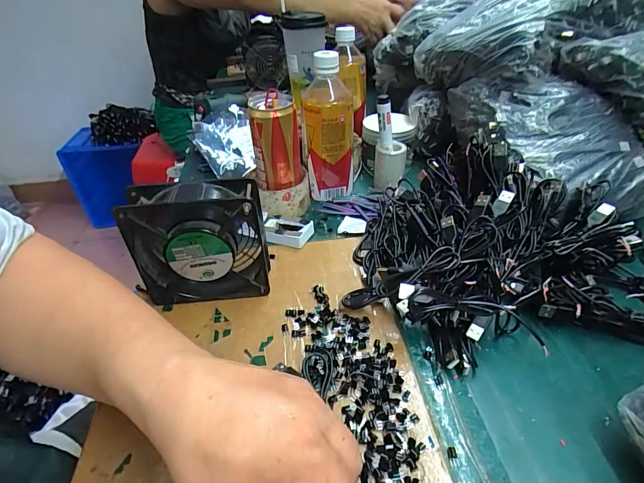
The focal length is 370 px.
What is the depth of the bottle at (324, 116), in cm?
49.2
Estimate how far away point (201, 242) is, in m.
0.341
